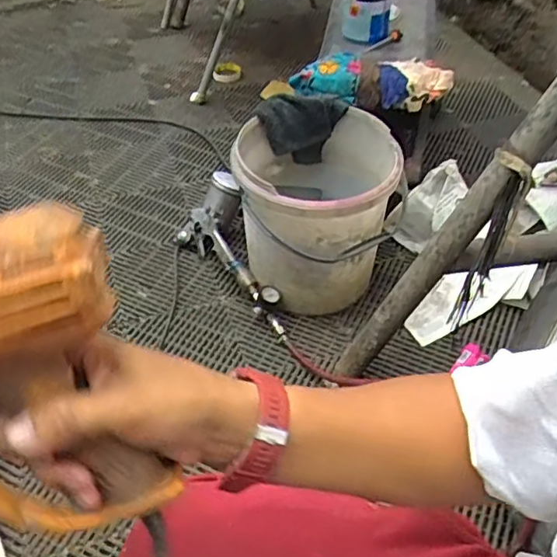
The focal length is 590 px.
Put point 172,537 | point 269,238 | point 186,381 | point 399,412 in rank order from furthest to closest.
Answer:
1. point 269,238
2. point 172,537
3. point 399,412
4. point 186,381

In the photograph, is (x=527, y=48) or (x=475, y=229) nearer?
(x=475, y=229)

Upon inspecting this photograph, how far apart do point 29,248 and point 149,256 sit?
3.346 ft

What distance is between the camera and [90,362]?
13.36 inches

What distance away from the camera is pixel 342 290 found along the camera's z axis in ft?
3.725

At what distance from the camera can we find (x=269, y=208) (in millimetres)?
962

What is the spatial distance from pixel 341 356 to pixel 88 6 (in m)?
1.609

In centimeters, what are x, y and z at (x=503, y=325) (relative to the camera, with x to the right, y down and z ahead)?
(43.8, 9.1, 115.8)

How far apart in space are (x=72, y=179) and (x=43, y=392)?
128.5 cm

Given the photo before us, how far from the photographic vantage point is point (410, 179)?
127.5cm

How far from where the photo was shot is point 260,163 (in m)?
1.140

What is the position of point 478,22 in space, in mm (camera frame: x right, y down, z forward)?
(746, -958, 2213)

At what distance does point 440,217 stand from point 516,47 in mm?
1030

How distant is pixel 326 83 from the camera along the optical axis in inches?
46.07

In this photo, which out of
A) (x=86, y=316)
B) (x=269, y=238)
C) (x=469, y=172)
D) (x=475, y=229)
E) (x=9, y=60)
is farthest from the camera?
(x=9, y=60)

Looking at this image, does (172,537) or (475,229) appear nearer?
(172,537)

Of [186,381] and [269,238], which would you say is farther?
[269,238]

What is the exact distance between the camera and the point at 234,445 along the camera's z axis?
1.227 ft

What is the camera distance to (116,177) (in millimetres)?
1496

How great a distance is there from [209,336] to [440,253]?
0.500 m

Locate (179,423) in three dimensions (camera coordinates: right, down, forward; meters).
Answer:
(-0.057, 0.084, 0.340)

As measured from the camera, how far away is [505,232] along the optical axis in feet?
2.720

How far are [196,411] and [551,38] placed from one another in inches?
76.35
